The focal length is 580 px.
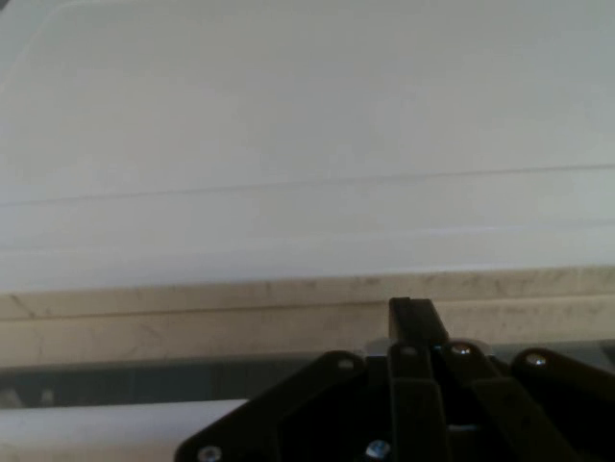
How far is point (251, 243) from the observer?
254 mm

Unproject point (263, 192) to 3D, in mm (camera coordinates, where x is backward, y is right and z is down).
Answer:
(-277, -21, -18)

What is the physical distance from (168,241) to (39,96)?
0.490 ft

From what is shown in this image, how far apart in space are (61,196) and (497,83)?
0.785ft

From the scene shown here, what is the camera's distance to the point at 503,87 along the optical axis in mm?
326

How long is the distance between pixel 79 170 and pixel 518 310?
21.9 cm

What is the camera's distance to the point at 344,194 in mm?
273

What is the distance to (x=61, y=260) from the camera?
252 millimetres

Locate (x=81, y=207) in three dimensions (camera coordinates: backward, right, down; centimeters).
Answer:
(-27.5, -10.7, -1.1)

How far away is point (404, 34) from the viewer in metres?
0.373

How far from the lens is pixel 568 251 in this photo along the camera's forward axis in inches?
9.49

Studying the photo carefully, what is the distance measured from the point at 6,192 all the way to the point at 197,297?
4.60 inches

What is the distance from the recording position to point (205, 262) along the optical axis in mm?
247

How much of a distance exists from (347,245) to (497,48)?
184 millimetres

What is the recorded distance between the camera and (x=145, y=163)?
29.6cm

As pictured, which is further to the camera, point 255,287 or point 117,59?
point 117,59

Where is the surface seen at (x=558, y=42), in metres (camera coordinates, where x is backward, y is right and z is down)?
(-0.355, 0.151, -0.113)

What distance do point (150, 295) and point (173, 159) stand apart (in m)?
0.083

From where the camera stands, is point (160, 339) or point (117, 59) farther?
point (117, 59)

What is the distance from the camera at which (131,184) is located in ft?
0.935

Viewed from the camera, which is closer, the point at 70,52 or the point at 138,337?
the point at 138,337
